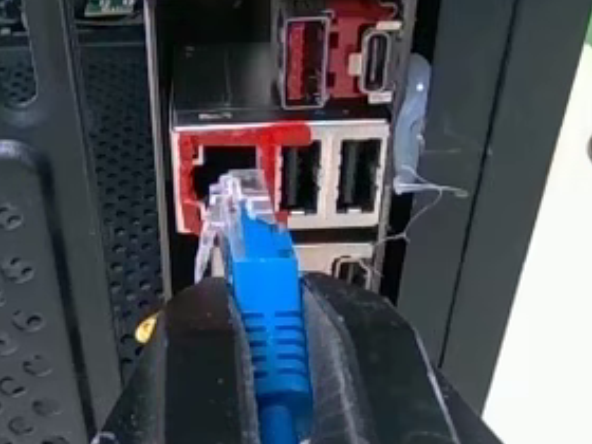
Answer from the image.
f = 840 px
How far off is the spot at (206, 140) from whoever took this picture? Answer in m. Answer in JSON. Answer: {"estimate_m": 0.129}
What's the depth to the small dark port near (216, 163)? Answer in m. Answer in JSON. Answer: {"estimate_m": 0.134}
Which is farther away in this picture, the spot at (261, 297) or the spot at (13, 182)? Answer in JSON. Answer: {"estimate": "spot at (13, 182)"}
How far is the small dark port near (216, 163) from the spot at (261, 297)? Answer in m. Answer in JSON. Answer: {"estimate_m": 0.041}
How far is it from the spot at (476, 242) over to the spot at (197, 146)? Answer in m. Answer in JSON. Answer: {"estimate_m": 0.050}
